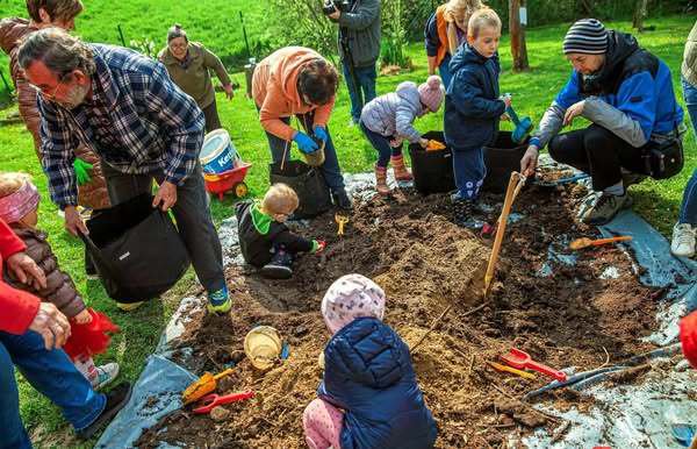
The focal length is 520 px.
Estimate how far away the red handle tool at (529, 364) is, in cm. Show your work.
Edge pixels: (501, 354), (567, 376)
True size across the line of sight ≈ 36.5 cm
Apparent size = sqrt((567 - 501)^2 + (376 - 354)^2) = 70 px
Distance from the camera = focal length * true size / apparent size = 520 * 36.5 / 70 = 271.1 cm
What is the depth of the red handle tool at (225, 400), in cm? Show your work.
Edge pixels: (192, 411), (252, 391)
True size across the line of sight ≈ 33.5 cm
Apparent size = sqrt((252 - 192)^2 + (411 - 391)^2) = 63 px
Distance from the camera = focal length * true size / apparent size = 520 * 33.5 / 63 = 276.5 cm
